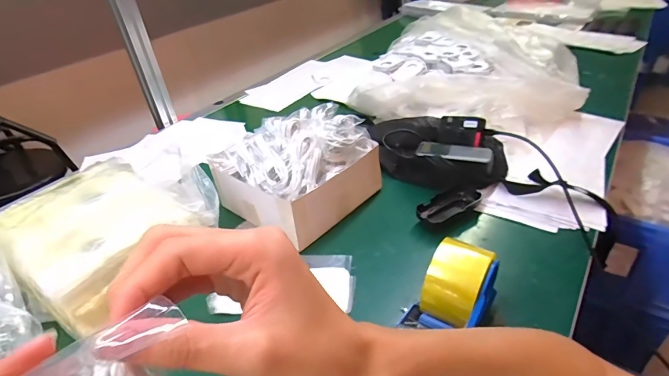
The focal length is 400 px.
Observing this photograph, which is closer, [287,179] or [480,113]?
[287,179]

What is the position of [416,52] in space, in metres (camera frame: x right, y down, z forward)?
(0.218, -0.355, 1.051)

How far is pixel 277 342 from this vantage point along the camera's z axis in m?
0.17

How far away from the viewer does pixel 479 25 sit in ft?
3.95

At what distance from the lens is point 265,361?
0.16 m

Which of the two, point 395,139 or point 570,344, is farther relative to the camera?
point 395,139

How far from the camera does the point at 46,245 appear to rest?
486mm

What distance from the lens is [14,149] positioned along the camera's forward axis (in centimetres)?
139.8

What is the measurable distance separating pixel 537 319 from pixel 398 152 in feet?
1.26

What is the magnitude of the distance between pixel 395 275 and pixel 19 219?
49.5cm

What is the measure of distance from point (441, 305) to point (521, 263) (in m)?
0.19

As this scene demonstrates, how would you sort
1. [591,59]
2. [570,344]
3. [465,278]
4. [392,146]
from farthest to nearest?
[591,59] → [392,146] → [465,278] → [570,344]

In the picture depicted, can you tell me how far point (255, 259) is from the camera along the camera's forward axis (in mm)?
180

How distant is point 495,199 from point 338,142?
0.27 meters

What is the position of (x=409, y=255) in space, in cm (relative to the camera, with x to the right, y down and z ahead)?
(11.0, 9.8, 56.5)

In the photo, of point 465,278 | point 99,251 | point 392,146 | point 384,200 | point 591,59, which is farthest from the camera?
point 591,59

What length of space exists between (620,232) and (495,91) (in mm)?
552

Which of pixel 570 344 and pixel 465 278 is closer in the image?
pixel 570 344

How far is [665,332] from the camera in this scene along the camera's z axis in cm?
107.4

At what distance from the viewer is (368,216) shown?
64.9 cm

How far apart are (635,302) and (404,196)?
91.5cm

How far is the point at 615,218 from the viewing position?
3.270ft

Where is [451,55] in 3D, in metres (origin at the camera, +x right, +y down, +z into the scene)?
(0.296, -0.333, 1.002)
